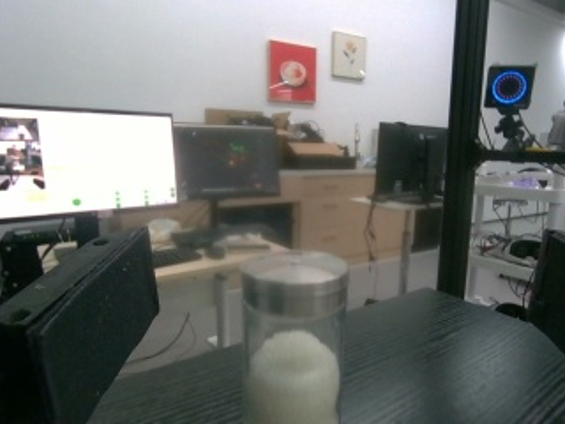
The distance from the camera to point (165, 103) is 9.2 feet.
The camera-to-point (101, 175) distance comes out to 4.4 feet.
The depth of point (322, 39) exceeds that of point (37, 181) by 6.8 feet.
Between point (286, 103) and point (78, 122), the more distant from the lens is point (286, 103).
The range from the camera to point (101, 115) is 4.4 feet.
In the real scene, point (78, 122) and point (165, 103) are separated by 5.3 feet, point to point.
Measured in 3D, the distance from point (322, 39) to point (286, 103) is 2.1 feet.
